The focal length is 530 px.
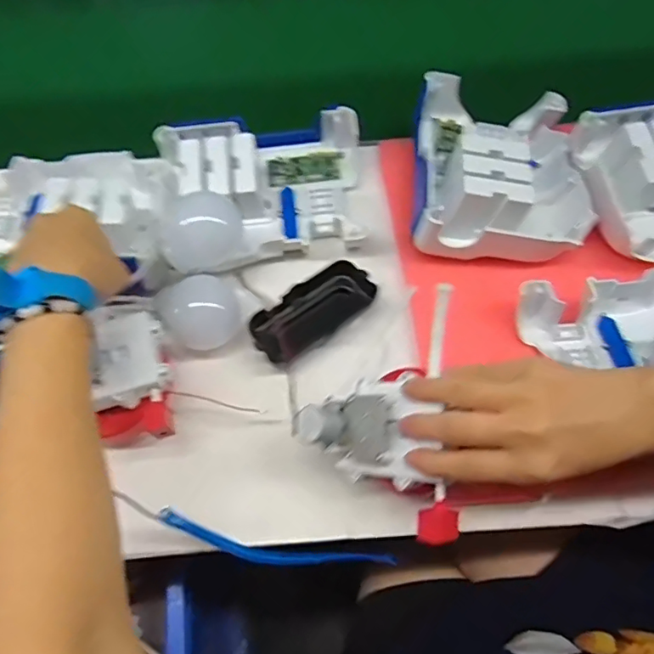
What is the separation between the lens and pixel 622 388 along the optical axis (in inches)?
11.09

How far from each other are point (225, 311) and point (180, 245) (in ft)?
0.204

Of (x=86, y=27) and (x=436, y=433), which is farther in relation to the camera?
(x=86, y=27)

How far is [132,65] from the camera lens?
0.817m

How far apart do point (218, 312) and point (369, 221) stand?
0.565 feet

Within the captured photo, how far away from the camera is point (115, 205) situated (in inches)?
17.53

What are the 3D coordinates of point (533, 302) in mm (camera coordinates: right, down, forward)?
(163, -19, 418)

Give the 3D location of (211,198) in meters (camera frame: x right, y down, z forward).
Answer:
(-0.093, -0.104, 0.428)

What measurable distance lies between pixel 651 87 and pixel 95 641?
0.824 meters

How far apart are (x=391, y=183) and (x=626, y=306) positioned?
0.239 meters

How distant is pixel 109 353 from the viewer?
380 millimetres

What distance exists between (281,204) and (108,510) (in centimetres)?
32.4

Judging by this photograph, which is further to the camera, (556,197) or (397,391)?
(556,197)

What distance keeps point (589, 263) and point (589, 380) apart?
0.213 m

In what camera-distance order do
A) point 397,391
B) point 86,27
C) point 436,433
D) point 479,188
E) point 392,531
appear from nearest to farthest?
point 436,433
point 397,391
point 392,531
point 479,188
point 86,27

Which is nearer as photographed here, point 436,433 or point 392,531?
point 436,433

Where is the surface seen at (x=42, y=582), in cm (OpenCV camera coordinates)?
(-12.2, 10.9, 22.7)

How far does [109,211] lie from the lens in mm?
441

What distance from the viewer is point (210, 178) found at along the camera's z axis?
463 mm

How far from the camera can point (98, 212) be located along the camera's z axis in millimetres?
440

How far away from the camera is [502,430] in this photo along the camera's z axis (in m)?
0.283

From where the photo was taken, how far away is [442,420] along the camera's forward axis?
29.9 cm

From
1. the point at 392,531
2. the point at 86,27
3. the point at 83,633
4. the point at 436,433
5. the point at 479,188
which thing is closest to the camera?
the point at 83,633
